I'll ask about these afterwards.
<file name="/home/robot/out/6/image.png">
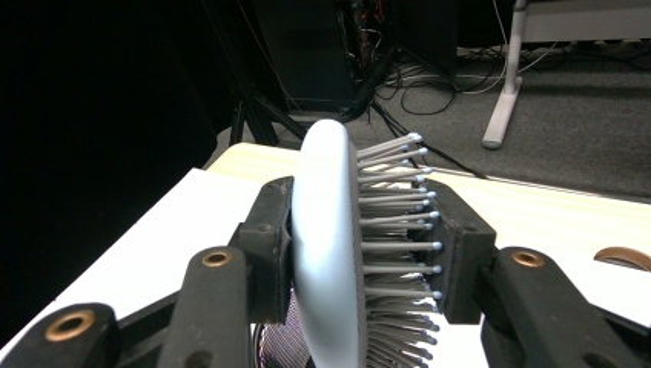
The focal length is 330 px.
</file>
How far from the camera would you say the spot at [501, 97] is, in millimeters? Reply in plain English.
The image puts the spot at [501, 97] at a depth of 1457 millimeters.
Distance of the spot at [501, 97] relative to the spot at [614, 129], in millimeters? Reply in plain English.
The real-world distance between the spot at [614, 129] and the spot at [501, 97] is approximately 418 millimeters.
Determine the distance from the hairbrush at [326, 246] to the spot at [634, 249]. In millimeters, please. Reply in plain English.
The distance separating the hairbrush at [326, 246] and the spot at [634, 249] is roughly 359 millimeters.
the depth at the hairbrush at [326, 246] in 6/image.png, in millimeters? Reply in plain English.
The range from the camera to the hairbrush at [326, 246] in 6/image.png is 74 millimeters.
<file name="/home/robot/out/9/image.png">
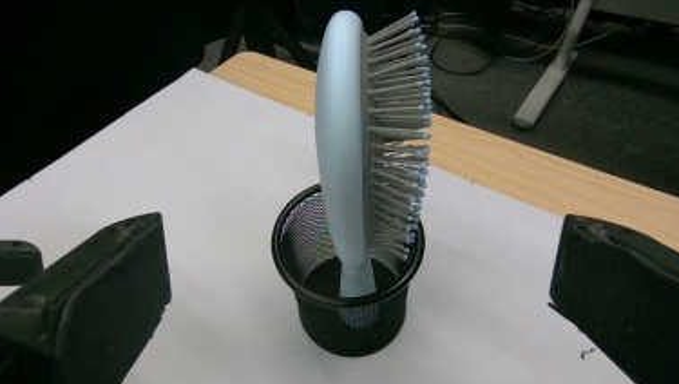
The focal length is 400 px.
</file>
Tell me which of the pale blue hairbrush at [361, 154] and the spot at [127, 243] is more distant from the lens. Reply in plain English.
When the pale blue hairbrush at [361, 154] and the spot at [127, 243] are compared by camera distance, the farther is the pale blue hairbrush at [361, 154].
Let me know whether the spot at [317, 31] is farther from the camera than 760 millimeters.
yes
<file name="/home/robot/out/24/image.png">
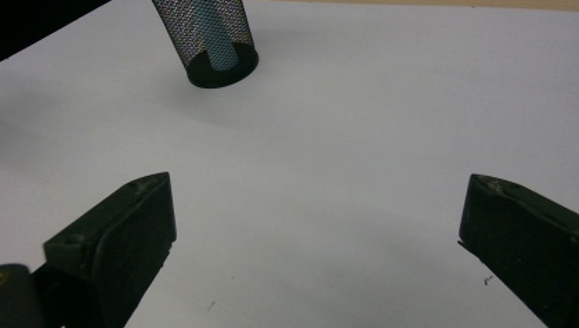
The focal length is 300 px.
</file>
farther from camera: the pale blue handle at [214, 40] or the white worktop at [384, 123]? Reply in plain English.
Of the pale blue handle at [214, 40] and the white worktop at [384, 123], the more distant from the viewpoint is the pale blue handle.
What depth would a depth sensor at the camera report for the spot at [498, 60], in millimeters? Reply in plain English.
Along the camera's viewing axis, the spot at [498, 60] is 270 millimeters out.
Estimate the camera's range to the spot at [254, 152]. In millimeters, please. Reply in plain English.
The distance between the lens and the spot at [254, 152] is 247 millimeters.
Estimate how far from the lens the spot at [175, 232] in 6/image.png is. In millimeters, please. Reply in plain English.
The distance from the camera to the spot at [175, 232] in 6/image.png is 434 millimeters.
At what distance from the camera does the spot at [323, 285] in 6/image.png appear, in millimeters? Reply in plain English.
The distance from the camera to the spot at [323, 285] in 6/image.png is 74 millimeters.
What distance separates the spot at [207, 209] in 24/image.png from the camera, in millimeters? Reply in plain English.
Judging by eye, the spot at [207, 209] in 24/image.png is 219 millimeters from the camera.
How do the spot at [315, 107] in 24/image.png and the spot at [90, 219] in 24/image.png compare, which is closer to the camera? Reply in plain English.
Of the spot at [315, 107] in 24/image.png and the spot at [90, 219] in 24/image.png, the shallower in depth is the spot at [90, 219] in 24/image.png.
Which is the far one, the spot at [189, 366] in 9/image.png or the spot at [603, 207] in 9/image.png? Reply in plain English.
Of the spot at [189, 366] in 9/image.png and the spot at [603, 207] in 9/image.png, the one with the larger depth is the spot at [603, 207] in 9/image.png.
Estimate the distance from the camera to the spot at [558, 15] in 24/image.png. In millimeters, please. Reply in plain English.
The distance from the camera to the spot at [558, 15] in 24/image.png is 296 millimeters.
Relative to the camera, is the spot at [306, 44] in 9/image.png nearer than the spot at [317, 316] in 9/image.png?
no
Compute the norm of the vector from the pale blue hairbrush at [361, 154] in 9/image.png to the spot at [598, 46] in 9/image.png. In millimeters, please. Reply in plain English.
A straight line from the pale blue hairbrush at [361, 154] in 9/image.png to the spot at [598, 46] in 9/image.png would be 1913 millimeters long.
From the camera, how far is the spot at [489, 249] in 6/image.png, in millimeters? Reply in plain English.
Judging by eye, the spot at [489, 249] in 6/image.png is 73 millimeters from the camera.
